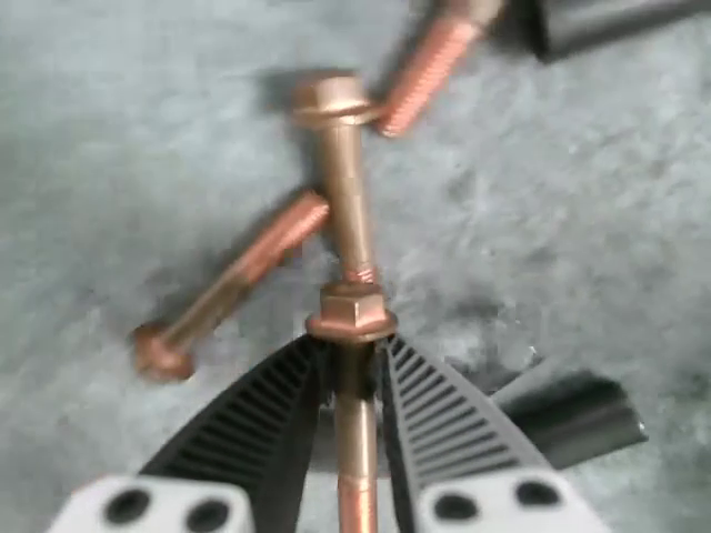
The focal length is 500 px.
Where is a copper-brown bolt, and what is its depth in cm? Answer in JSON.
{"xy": [163, 358], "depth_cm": 14.3}
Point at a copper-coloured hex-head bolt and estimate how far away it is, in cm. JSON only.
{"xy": [462, 22], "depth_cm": 10.7}
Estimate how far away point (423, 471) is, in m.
0.081
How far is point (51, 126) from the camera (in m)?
0.127
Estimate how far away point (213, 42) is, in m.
0.117
